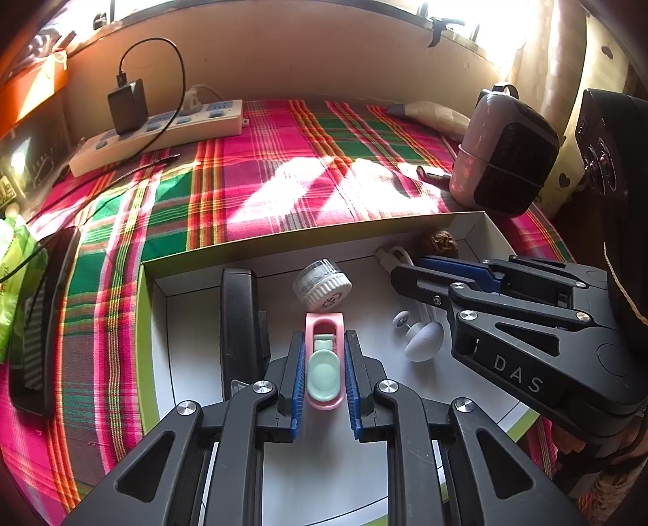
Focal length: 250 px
From the lens, the tray at [478, 226] is about 17.6 centimetres away.
Between the spot at pixel [367, 428] and the spot at pixel [331, 66], the nearer to the camera turns out to be the spot at pixel [367, 428].
From the lens, the spot at pixel [367, 421] is about 6.6 centimetres away.
The estimated distance from the tray at [478, 226] to the spot at pixel [367, 428] is 18.3 centimetres.
The distance between the lens and the spot at pixel [466, 329] is 7.6 centimetres.
Relative to the camera, the spot at pixel [343, 254] sits at a depth of 15.4 centimetres.
Along the camera's viewing axis, the spot at pixel [370, 194] is 20.9 centimetres out.
From where the picture was taken, the spot at pixel [346, 117] is about 31.9 centimetres away.
